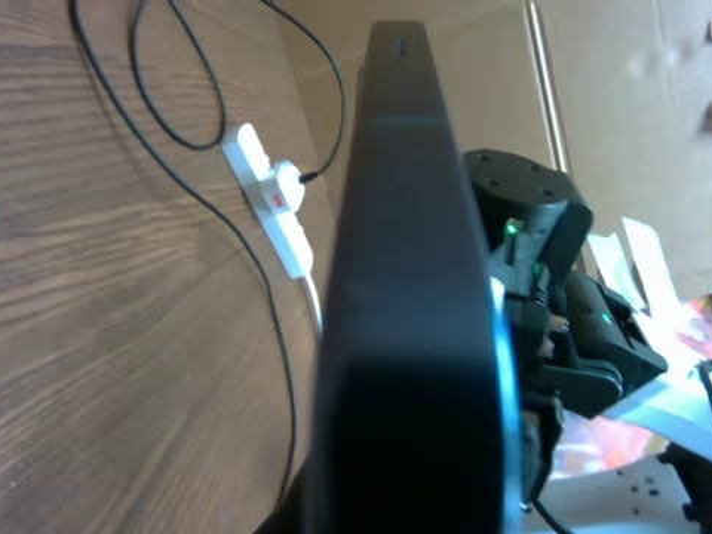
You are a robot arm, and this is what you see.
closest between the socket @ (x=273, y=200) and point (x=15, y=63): point (x=15, y=63)
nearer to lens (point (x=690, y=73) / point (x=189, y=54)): point (x=189, y=54)
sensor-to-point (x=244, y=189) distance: 571 millimeters
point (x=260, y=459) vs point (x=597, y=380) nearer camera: point (x=597, y=380)
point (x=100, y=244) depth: 330 millimeters
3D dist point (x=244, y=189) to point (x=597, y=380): 441 millimeters
